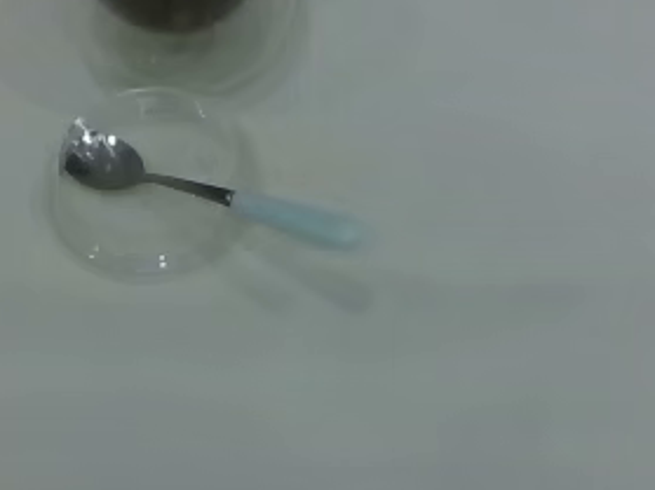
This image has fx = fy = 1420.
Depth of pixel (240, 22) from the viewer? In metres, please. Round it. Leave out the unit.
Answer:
0.62
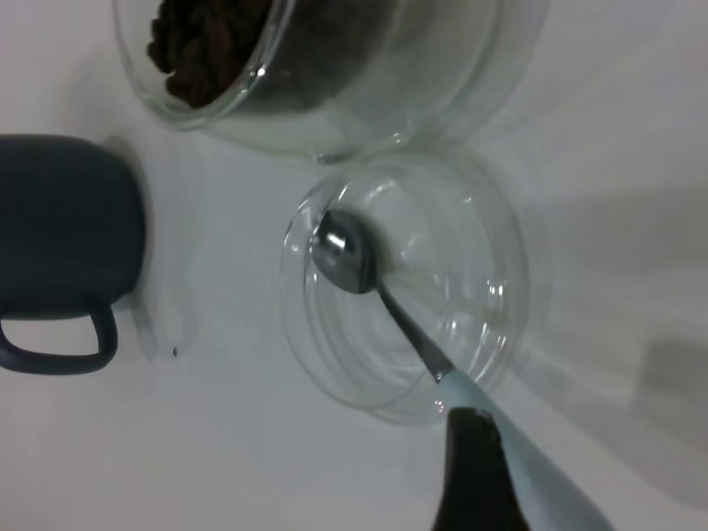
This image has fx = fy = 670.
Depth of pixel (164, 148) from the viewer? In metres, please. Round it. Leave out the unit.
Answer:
0.33
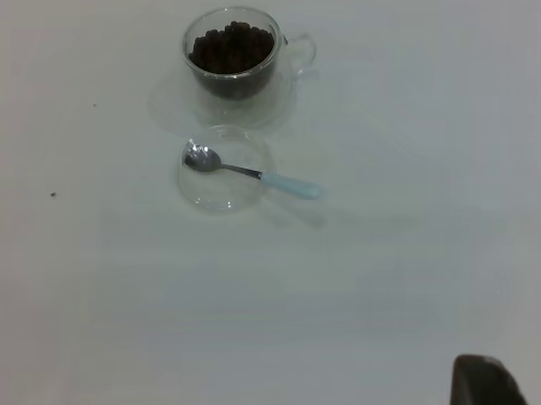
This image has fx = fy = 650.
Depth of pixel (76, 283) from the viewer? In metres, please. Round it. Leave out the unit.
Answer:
0.53
